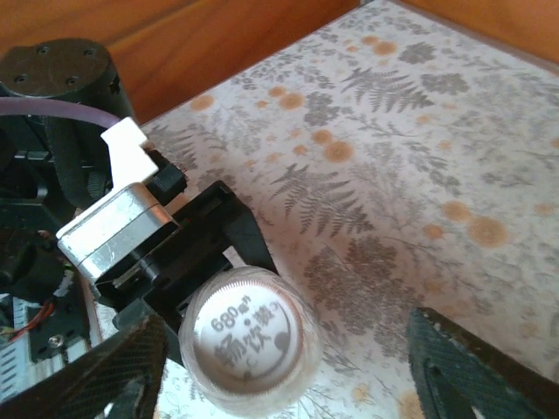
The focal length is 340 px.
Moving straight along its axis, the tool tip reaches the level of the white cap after 3 cm.
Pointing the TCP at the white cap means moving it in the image down.
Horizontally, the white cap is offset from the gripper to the left.
